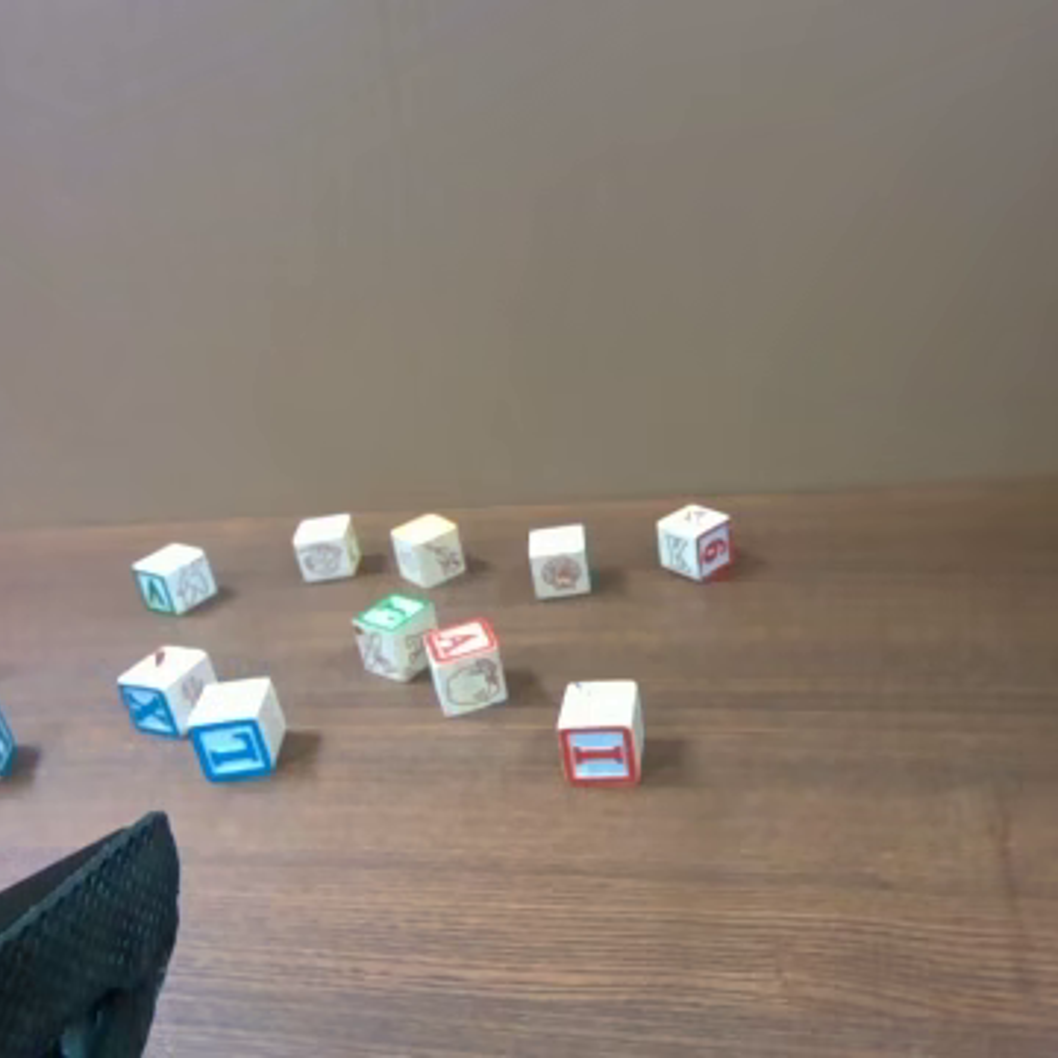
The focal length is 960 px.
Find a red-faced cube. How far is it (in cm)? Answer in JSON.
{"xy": [598, 730], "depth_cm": 37.4}
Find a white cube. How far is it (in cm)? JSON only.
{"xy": [171, 571], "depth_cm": 54.8}
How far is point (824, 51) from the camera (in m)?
0.510
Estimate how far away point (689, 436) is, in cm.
61.8
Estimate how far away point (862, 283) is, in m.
0.562
